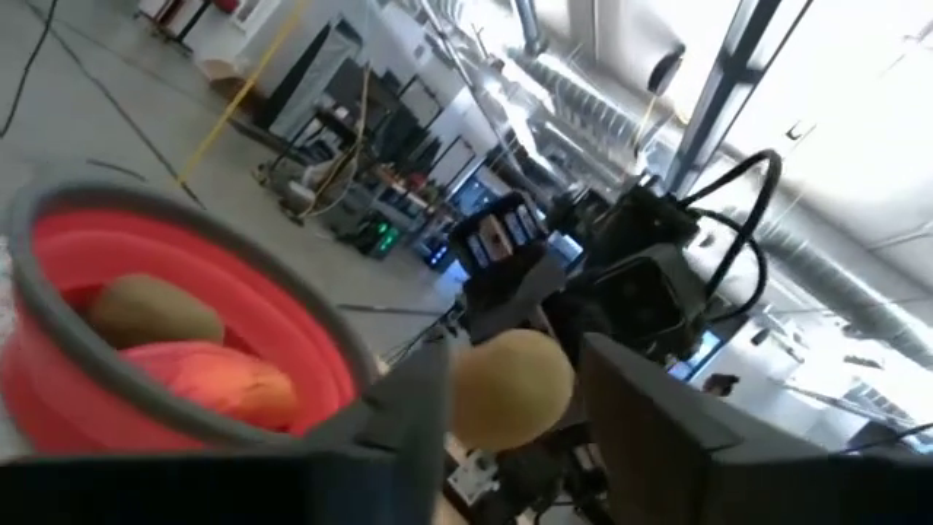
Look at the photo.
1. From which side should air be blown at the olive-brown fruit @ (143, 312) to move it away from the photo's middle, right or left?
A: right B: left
A
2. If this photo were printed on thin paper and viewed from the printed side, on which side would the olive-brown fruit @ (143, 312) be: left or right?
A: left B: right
A
